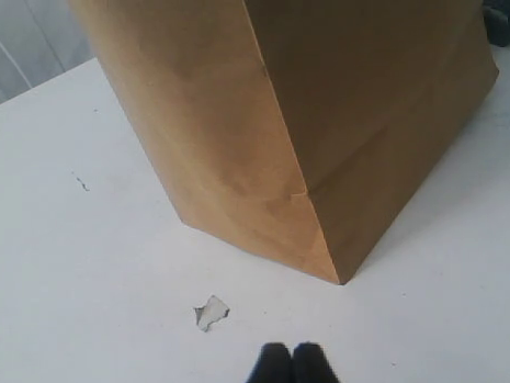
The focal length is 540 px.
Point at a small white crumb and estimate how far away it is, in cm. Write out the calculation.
Pixel: (211, 312)
Edges: (195, 323), (223, 302)
Span in the image = sqrt((223 - 195)**2 + (323 - 302)**2) = 35 px
Real span ~ 2.0 cm
Depth = focal length * real span / span in the image = 540 * 2.0 / 35 = 30.9 cm
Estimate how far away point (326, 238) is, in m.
0.280
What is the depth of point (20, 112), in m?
0.615
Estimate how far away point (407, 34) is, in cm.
27.8
